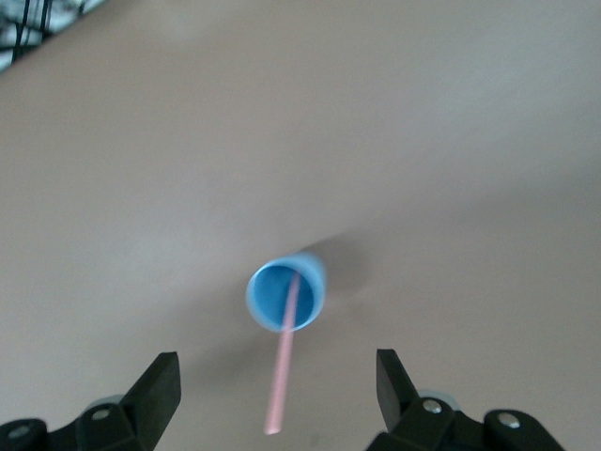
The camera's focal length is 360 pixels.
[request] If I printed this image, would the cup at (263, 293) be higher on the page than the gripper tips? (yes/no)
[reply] Yes.
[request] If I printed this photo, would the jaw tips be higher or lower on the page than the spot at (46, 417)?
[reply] Higher.
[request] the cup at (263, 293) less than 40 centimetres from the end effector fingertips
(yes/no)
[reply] Yes.
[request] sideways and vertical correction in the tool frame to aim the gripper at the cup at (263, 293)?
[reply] Left: 3.4 centimetres, down: 5.3 centimetres.
